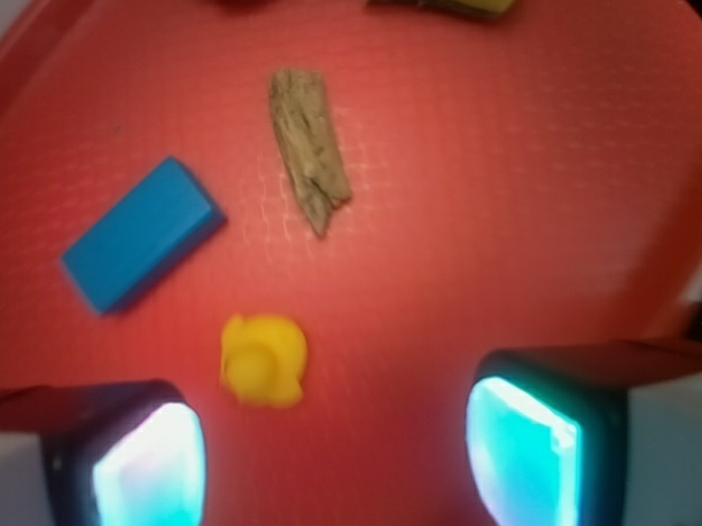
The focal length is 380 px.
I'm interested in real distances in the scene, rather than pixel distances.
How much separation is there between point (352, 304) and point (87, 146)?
0.433 ft

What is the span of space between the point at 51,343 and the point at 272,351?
101mm

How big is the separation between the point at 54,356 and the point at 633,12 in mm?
294

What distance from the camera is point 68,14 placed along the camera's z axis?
15.5 centimetres

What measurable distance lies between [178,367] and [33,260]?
8.0 centimetres

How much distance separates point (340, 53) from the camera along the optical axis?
15.4 cm

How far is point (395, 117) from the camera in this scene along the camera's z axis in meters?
0.152

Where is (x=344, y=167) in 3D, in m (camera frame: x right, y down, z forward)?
(-0.002, -0.038, 0.151)

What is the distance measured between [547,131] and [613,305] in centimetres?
7.4

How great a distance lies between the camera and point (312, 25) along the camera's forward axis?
15.5 centimetres

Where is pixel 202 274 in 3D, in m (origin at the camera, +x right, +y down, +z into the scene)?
(-0.059, 0.004, 0.148)

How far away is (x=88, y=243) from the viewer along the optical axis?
13.8 cm

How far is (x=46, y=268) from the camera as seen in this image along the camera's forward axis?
0.150 meters

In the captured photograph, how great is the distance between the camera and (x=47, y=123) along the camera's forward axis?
0.154 meters

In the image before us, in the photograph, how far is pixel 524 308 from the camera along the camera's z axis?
14.7 cm

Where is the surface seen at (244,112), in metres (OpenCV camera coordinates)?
(-0.043, -0.062, 0.153)

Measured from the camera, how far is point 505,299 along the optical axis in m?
0.148

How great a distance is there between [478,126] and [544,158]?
2.9cm
